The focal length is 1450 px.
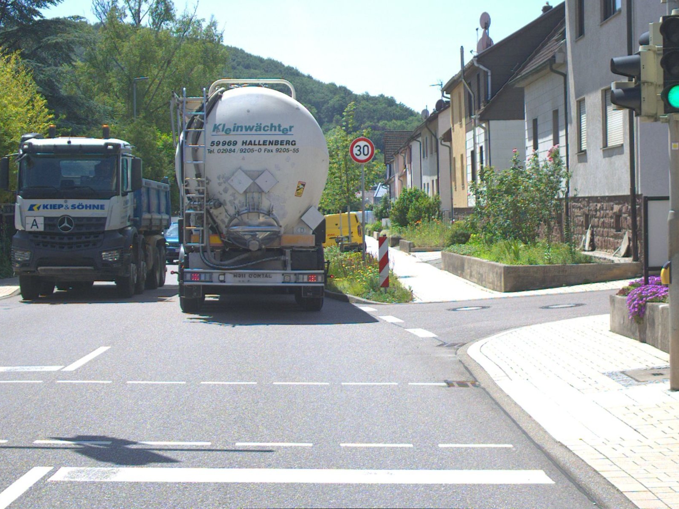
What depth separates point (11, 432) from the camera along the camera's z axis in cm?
1076

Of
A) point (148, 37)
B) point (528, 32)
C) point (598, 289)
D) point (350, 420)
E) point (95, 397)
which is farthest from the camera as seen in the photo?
point (148, 37)

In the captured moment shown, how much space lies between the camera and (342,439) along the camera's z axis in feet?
34.7

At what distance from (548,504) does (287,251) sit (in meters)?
15.8

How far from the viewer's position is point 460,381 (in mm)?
14569

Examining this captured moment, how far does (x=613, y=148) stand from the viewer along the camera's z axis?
32.4 meters

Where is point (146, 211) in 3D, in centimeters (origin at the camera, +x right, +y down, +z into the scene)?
(-434, -97, 3265)

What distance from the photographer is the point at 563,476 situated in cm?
896

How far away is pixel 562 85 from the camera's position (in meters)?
39.6

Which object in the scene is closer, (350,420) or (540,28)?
(350,420)

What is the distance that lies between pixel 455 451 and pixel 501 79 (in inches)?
1798

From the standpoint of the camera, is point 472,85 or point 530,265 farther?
point 472,85

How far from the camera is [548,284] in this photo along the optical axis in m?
28.3

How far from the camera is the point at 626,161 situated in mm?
30680

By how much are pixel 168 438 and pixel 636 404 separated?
12.9ft

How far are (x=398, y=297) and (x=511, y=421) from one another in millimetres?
16981

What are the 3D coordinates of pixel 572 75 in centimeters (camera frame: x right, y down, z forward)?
(609, -466, 3803)

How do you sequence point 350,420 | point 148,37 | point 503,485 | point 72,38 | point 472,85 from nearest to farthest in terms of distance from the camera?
point 503,485 → point 350,420 → point 472,85 → point 72,38 → point 148,37

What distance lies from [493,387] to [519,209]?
59.3 feet

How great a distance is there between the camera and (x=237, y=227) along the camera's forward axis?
23251 mm

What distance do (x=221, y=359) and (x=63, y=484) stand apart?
798cm

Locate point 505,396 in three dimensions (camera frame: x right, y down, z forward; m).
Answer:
(1.50, 1.28, 13.19)

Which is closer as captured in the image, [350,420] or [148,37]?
[350,420]
